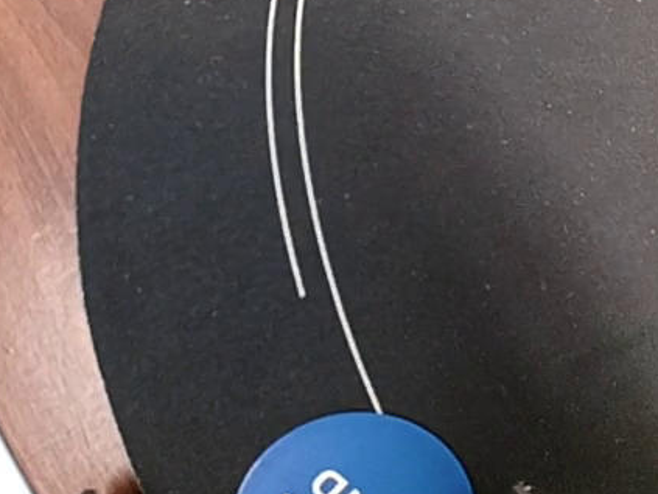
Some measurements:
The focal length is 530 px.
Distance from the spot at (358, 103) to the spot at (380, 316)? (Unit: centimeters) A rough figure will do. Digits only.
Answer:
5
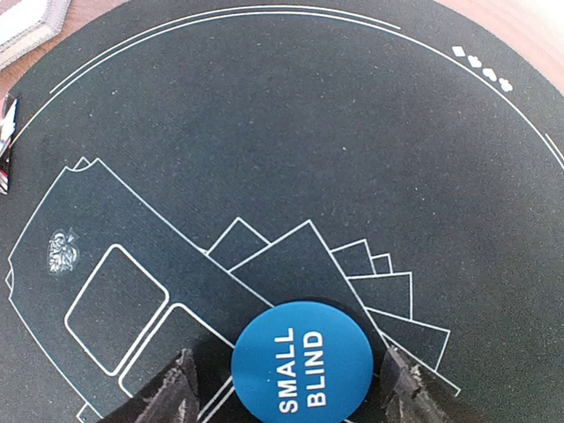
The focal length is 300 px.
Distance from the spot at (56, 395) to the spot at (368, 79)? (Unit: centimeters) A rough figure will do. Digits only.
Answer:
20
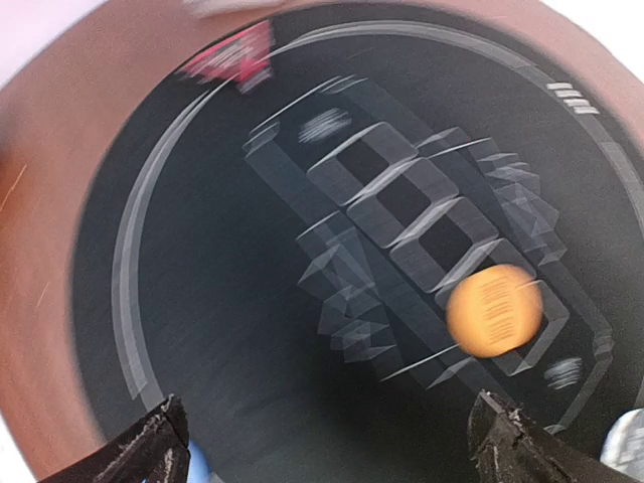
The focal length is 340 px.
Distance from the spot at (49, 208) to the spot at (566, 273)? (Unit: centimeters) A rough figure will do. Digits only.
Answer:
37
